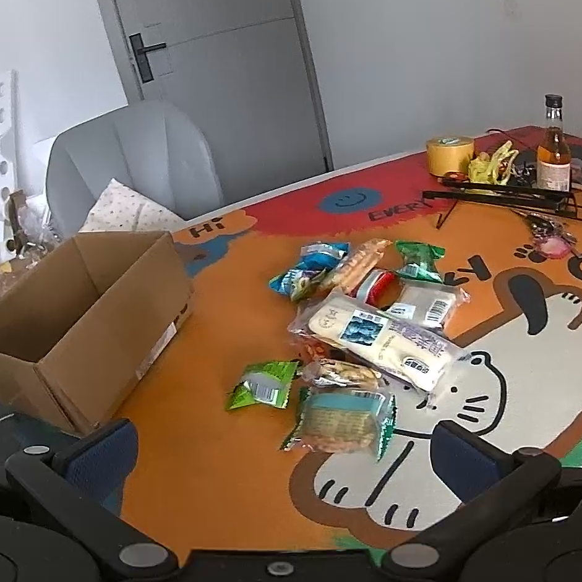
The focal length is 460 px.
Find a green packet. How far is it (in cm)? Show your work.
Pixel: (265, 382)
Edges: (262, 363), (263, 404)
Apparent span = √((263 − 262)² + (404 − 363)²) = 41 px
True span ≈ 3.4 cm
Depth = focal length × true span / apparent span = 460 × 3.4 / 41 = 38.1 cm
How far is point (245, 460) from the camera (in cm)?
33.9
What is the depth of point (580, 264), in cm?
43.6
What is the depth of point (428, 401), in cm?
34.5
